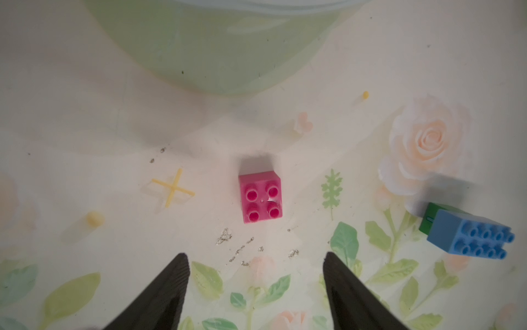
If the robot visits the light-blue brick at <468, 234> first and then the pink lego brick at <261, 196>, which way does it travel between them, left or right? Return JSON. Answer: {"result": "left"}
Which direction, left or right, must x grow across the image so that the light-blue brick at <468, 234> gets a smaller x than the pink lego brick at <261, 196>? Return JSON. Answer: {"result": "left"}
